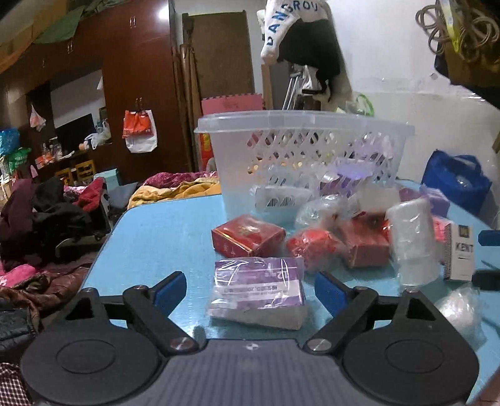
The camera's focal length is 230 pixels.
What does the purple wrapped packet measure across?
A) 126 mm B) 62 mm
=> B
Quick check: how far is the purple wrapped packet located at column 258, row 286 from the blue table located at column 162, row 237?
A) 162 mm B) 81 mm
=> A
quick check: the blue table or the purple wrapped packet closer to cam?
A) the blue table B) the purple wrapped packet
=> B
